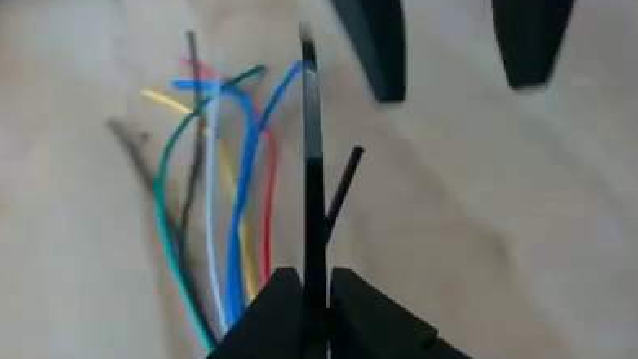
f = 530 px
Q1. Tell me the distance from the viewpoint to pixel <211, 154>. Reply in plain English.
A1. The distance from the camera to pixel <211, 154> comes out to 7.9 inches.

Q2. Please report the distance between the lens and pixel <412, 108>. Reply in plain English.
A2. The scene depth at pixel <412, 108> is 7.4 inches.

Q3. Which is farther from the spot the photo was taken from, pixel <2, 243> or pixel <503, 341>? Reply in plain English.
A3. Comparing pixel <2, 243> with pixel <503, 341>, the object at greater depth is pixel <2, 243>.

Q4. Looking at this photo, would you say pixel <44, 348> is nearer to the camera than pixel <95, 36>? (yes/no)
A4. Yes.

Q5. If you measured straight from pixel <95, 36> to pixel <44, 348> with a ruler, what would you get? Reply in plain English.
A5. The estimated distance from pixel <44, 348> to pixel <95, 36> is 6.8 inches.

Q6. Measure pixel <211, 154> to pixel <412, 108>, straight line. Reply in plain English.
A6. Between pixel <211, 154> and pixel <412, 108>, the distance is 3.0 inches.

Q7. Straight-line distance, pixel <2, 243> to pixel <503, 341>? Reply in plain English.
A7. As the crow flies, pixel <2, 243> to pixel <503, 341> is 7.4 inches.

